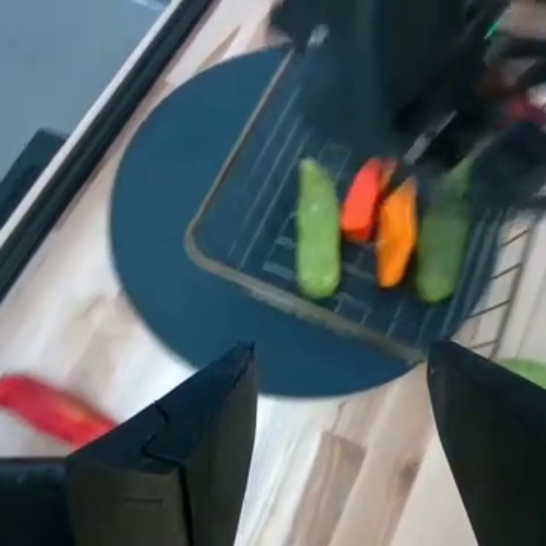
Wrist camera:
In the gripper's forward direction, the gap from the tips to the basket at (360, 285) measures 32.9 cm.
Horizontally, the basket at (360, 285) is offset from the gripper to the right.
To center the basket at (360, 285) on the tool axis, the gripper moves 4.7 cm right and 10.6 cm down.
